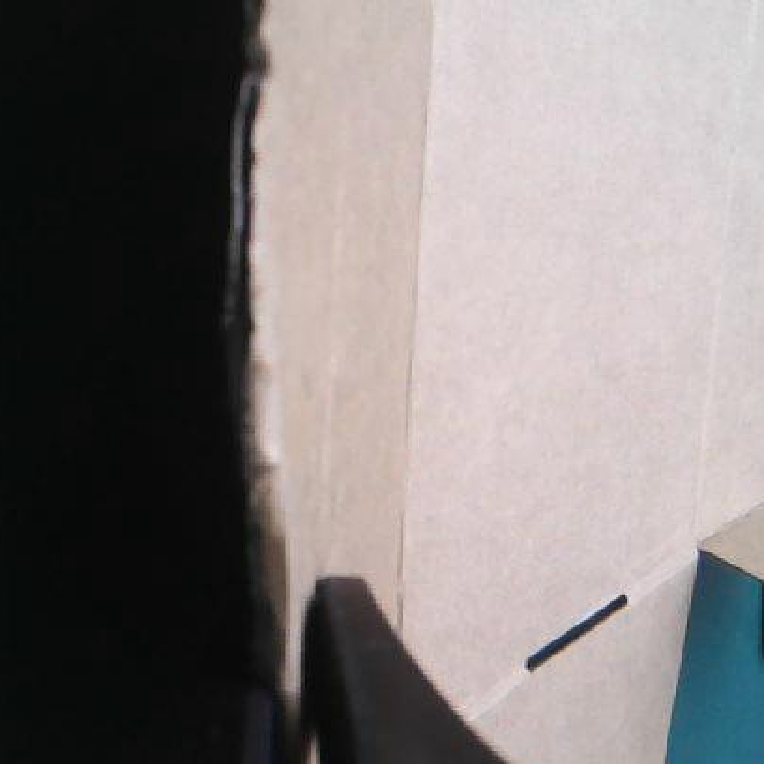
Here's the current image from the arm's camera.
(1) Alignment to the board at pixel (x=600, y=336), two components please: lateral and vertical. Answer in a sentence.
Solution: Centering the claw on the board at pixel (x=600, y=336) means moving it 72 millimetres right and 9 millimetres up.
